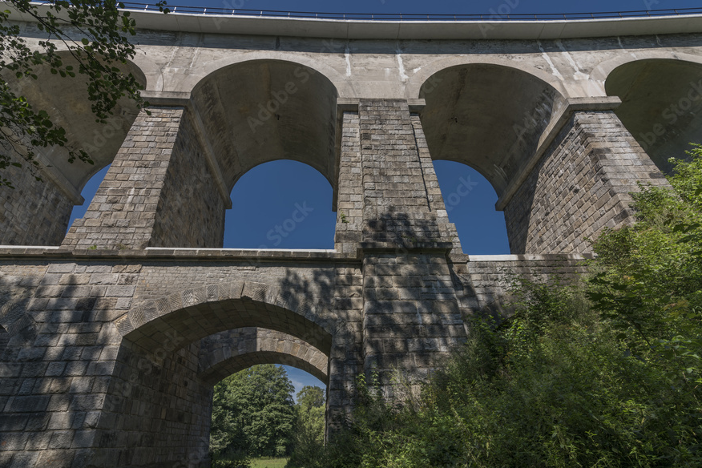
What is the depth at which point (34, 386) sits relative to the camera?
18.0 feet

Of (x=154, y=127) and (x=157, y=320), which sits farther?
(x=154, y=127)

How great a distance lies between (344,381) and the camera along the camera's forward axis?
19.3ft

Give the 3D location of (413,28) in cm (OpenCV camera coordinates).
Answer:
(193, -642, 1147)

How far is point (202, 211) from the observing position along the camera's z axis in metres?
10.5

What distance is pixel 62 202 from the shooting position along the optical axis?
1202 cm

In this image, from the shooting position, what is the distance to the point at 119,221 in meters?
7.15

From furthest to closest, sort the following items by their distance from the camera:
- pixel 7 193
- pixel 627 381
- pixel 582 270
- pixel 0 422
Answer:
1. pixel 7 193
2. pixel 582 270
3. pixel 0 422
4. pixel 627 381

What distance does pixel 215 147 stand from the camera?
11603mm

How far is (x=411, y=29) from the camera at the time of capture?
11.5m

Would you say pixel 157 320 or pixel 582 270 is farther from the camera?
pixel 582 270

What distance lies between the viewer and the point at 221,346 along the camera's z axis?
1040cm

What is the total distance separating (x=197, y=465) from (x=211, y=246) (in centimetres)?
634

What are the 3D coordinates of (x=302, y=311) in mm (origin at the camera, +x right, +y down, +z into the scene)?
(-912, 1450, 6582)

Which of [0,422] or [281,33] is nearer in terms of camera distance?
[0,422]

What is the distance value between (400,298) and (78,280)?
236 inches

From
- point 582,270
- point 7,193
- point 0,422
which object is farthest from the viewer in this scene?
point 7,193

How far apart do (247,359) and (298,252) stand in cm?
558

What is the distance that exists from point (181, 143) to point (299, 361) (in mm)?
7109

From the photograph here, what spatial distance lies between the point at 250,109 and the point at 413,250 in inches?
319

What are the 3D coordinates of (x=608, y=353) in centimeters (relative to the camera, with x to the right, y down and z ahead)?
(272, 126, 382)

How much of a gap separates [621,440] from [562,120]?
987cm

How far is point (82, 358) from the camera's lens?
5817mm
